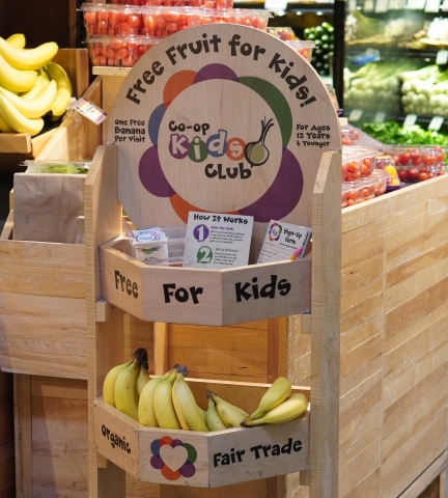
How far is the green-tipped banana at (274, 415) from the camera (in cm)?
212.9
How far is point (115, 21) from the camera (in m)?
3.188
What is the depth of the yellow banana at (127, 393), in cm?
221.5
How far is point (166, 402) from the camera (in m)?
2.119
